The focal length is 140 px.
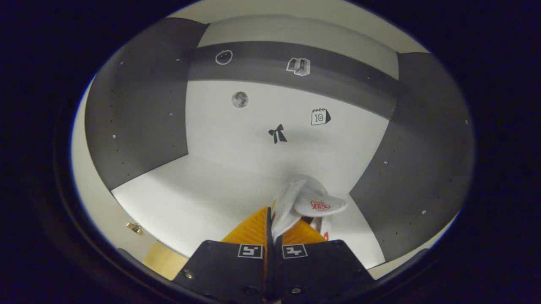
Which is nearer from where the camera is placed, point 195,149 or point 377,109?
point 377,109

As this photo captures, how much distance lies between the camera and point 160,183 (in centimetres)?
19.9

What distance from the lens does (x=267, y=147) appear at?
30.5 cm

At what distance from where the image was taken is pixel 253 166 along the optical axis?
33.8 cm

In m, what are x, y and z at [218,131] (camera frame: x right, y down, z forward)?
(-0.130, -0.065, 0.309)

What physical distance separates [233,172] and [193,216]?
178 millimetres

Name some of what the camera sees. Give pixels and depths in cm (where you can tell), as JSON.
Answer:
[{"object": "shoe", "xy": [296, 202]}, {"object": "shelf", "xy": [190, 202], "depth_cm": 18.7}]

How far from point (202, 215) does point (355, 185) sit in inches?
13.93

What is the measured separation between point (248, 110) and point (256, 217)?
0.234 meters

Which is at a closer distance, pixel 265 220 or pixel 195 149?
pixel 265 220

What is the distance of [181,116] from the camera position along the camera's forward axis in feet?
0.928

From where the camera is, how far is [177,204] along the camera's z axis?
170 mm

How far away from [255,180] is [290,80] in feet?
0.860

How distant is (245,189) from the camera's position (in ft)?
0.879

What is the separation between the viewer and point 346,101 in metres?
0.218

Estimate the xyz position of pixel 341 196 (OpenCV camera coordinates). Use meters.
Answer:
(0.186, 0.125, 0.307)

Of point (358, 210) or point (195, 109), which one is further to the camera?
point (195, 109)

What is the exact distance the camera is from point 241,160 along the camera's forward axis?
0.336 m
